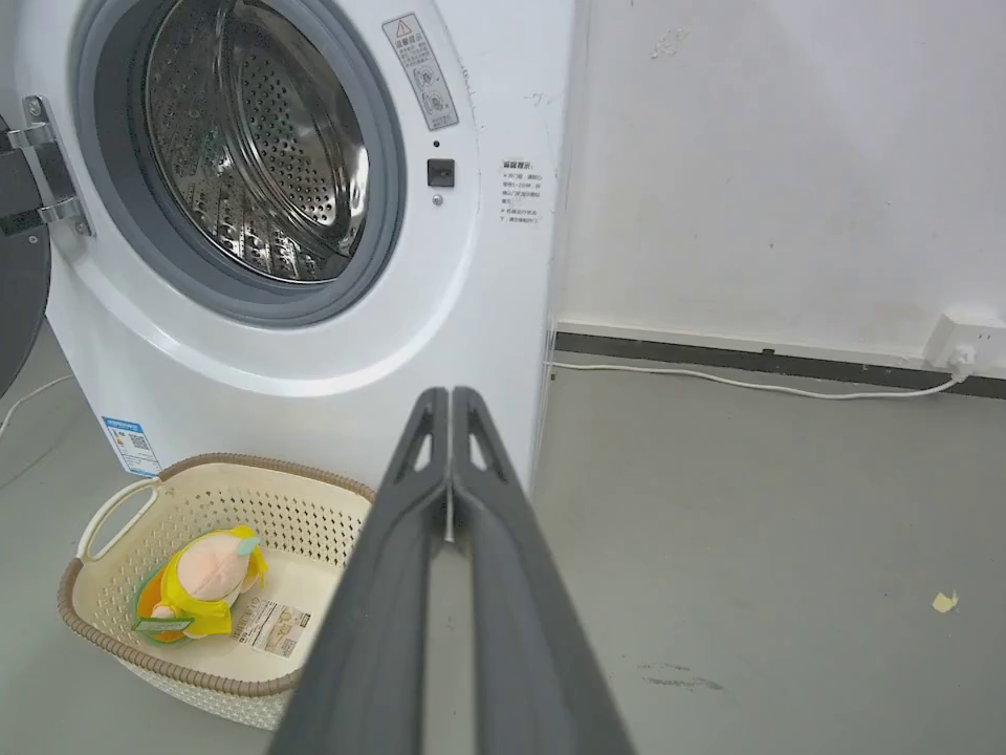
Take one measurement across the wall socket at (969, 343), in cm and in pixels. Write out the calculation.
Actual size ≈ 11.5 cm
Endpoints: (934, 331), (998, 353)
Size in the image = sqrt((998 - 934)^2 + (353 - 331)^2) = 68 px
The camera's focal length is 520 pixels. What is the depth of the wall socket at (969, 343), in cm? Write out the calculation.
Depth = focal length * actual size / size in the image = 520 * 11.5 / 68 = 87.9 cm
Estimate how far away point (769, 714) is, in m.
0.535
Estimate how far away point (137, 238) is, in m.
0.561
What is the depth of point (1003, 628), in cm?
58.8
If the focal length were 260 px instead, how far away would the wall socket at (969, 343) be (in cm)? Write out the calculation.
Depth = focal length * actual size / size in the image = 260 * 11.5 / 68 = 44.0 cm
